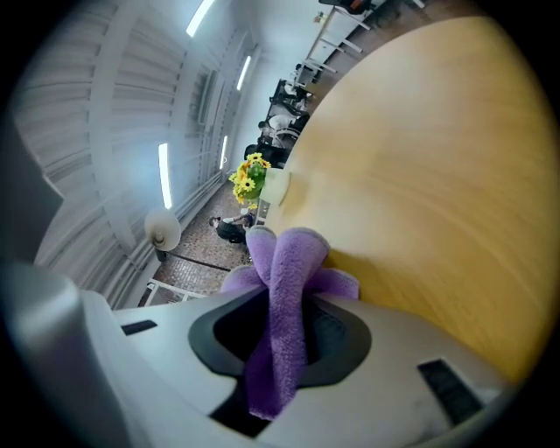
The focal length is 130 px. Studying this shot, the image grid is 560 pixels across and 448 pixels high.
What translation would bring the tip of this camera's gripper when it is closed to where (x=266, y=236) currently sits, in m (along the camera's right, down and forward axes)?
(-0.006, -0.040, 0.006)

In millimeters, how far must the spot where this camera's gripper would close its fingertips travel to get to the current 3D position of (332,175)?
155

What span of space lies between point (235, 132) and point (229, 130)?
0.223 m

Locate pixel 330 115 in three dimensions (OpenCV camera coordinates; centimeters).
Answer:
(9.8, -21.1, 21.5)

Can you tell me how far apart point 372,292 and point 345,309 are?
36 mm

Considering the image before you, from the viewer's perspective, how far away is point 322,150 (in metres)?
0.221

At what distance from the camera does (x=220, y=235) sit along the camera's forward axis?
265.6 cm

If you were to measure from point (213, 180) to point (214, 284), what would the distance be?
12.350 ft

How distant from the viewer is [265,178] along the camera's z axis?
1.317ft

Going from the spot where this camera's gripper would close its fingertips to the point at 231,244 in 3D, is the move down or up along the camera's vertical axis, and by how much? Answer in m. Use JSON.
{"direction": "down", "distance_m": 0.525}

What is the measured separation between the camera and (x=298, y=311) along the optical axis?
77mm

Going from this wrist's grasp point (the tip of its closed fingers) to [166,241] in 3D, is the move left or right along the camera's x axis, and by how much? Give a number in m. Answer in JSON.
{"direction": "left", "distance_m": 0.385}

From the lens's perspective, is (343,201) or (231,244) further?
(231,244)

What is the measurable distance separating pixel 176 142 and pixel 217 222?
2.040m

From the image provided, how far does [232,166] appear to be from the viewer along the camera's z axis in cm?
463.0

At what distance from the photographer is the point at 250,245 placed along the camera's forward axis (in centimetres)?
11.5

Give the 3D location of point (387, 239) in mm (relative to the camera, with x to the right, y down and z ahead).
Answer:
(77, 13, 81)

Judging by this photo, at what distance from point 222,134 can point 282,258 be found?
524.8 cm

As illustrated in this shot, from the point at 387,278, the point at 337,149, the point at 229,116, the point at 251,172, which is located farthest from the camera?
the point at 229,116

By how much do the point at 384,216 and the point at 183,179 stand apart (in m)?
4.144

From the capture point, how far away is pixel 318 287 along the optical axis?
98 millimetres

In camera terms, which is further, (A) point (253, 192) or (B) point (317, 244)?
(A) point (253, 192)

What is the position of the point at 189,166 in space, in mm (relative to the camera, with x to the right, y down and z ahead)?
(-2552, -1529, 3113)

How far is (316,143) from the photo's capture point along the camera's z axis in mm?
260

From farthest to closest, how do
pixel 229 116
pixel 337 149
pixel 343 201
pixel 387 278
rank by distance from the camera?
pixel 229 116
pixel 337 149
pixel 343 201
pixel 387 278

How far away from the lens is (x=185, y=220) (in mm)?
3123

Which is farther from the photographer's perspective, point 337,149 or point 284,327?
point 337,149
